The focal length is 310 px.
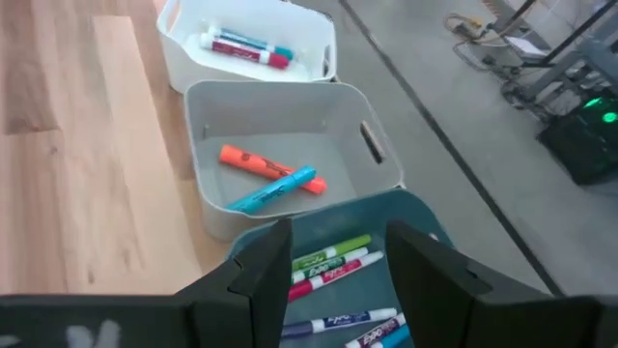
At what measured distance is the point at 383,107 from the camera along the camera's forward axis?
6.154 feet

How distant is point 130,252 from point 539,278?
6.049 feet

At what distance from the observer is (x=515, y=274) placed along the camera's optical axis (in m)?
1.496

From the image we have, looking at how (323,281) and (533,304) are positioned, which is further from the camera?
(323,281)

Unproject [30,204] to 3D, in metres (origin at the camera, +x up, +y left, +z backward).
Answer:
(-0.024, 0.237, -0.262)

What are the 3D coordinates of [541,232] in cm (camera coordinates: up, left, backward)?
(-30.7, -126.3, -169.8)

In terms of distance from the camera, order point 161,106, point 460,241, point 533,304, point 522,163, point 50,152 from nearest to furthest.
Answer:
point 533,304 < point 50,152 < point 161,106 < point 460,241 < point 522,163

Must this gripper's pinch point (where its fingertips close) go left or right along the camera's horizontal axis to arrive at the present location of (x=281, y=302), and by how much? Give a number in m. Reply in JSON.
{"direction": "left", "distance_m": 0.018}

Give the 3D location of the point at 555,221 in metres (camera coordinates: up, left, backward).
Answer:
(-0.261, -1.406, -1.779)

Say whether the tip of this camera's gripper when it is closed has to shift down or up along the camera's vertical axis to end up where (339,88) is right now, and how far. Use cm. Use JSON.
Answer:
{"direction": "up", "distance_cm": 11.6}

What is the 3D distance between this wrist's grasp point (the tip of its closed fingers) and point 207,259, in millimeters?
212

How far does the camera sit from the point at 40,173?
27.8cm

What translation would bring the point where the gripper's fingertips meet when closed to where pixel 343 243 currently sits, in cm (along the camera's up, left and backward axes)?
(-5.1, -2.4, -21.8)

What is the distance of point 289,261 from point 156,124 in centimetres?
31.0

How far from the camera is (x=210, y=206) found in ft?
0.780

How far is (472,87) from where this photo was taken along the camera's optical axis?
233.9 centimetres

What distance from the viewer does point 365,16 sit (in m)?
2.418

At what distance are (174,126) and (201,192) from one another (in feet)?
0.487

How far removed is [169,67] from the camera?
1.143ft

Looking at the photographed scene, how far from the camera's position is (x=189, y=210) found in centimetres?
30.4

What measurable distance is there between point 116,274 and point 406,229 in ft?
0.837

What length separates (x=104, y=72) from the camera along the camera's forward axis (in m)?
0.358

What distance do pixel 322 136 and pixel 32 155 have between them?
298 millimetres

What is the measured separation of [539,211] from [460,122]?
69.4 cm

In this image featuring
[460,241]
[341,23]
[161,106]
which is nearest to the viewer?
[161,106]

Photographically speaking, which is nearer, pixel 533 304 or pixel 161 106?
pixel 533 304
